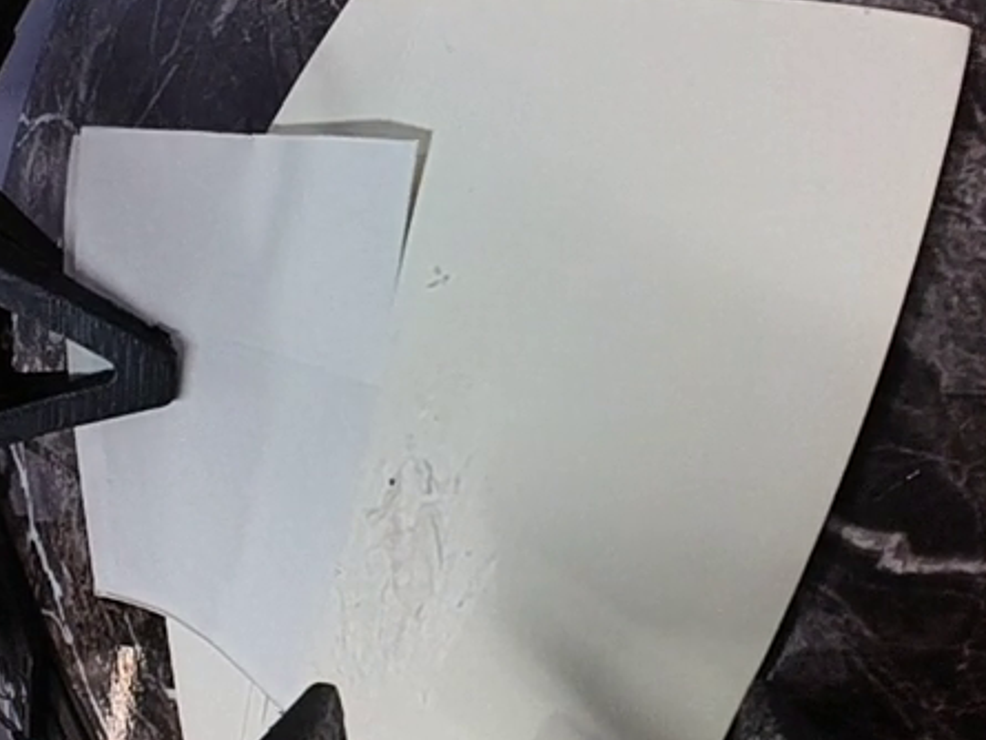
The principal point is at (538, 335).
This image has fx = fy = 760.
1. Along the camera's axes (x right, y down, z forward), how many meters is the envelope from the gripper's fingertips in x, in y, and in z? Make each value positive if it lies on that axis's positive side of the fingertips.
(0.019, -0.055, 0.014)
2. Could you work out the 3D offset from the gripper's fingertips to the white letter? Three numbers please, in meters, along the camera axes: x right, y down, z forward.
(-0.069, -0.046, 0.071)
